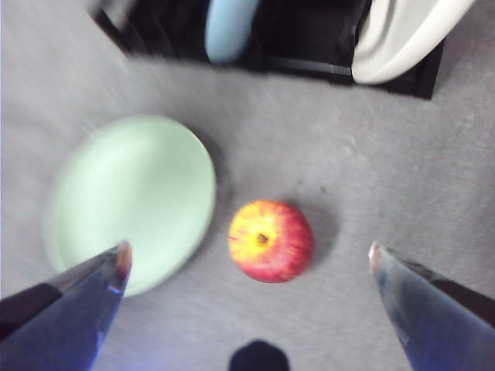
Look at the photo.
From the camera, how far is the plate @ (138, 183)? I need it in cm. About 40.1 cm
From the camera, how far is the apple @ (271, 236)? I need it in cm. About 27.5 cm
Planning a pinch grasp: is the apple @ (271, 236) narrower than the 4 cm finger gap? No
